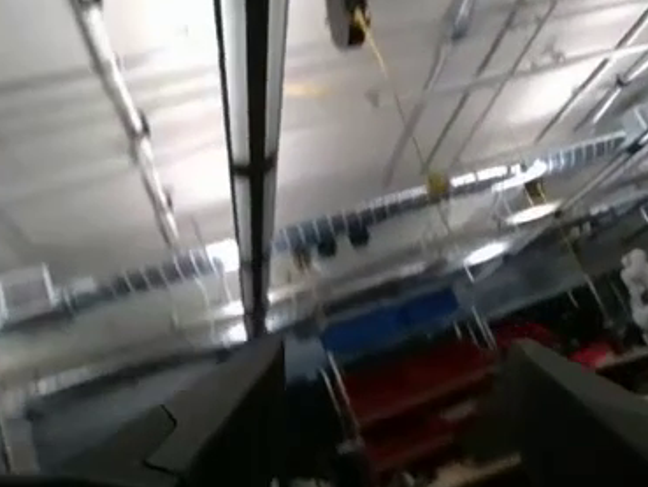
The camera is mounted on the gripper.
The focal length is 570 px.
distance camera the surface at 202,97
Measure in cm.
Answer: 266.5cm.
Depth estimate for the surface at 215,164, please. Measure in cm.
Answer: 313.3cm.
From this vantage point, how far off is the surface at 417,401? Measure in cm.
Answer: 383.6cm.
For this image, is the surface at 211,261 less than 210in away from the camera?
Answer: Yes.
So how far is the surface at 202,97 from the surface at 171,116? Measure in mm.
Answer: 183mm.
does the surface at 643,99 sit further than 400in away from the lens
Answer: No.
